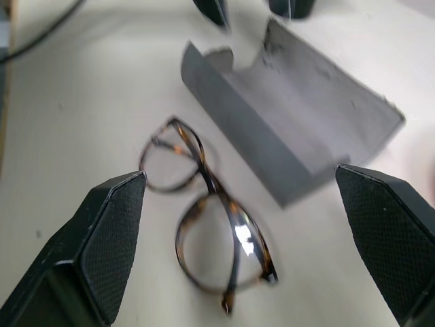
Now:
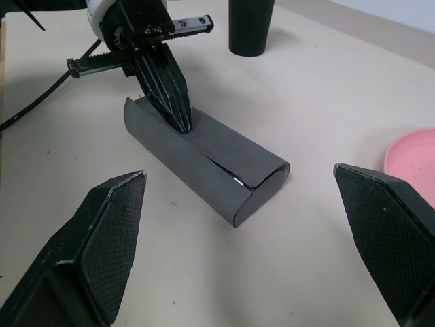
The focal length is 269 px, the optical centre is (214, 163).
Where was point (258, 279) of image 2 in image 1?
[307, 271]
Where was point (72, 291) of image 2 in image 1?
on the gripper
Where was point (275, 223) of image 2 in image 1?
[325, 210]
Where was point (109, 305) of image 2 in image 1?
on the gripper
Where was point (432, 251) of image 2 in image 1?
on the gripper
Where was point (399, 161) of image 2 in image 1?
out of view
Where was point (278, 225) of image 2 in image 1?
[328, 213]
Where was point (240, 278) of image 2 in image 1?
[286, 268]
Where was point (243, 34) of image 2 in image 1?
out of view
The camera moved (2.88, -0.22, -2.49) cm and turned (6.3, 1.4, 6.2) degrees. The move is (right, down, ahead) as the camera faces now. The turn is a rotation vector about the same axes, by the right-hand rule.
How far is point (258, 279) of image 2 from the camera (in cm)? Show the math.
Same point in image 1: (307, 271)
Lens distortion: small
Without the rotation = (307, 271) rotated by (-6.3, -1.4, -6.2) degrees = (317, 295)
Shift in x = 317 − 258 = 59 px
Pixels from centre = 317 − 214 = 103 px
Depth = (focal length × move right − pixels from centre × move ahead) / shift = (269 × 2.88 − 103 × (-2.49)) / 59 = (774.72 − (-256.47)) / 59 = 1031.19 / 59 = 17.5 cm
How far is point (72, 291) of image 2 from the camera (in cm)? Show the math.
Same point in image 1: it moves with the camera, so can't triangulate
Estimated depth ≈ 5.7 cm
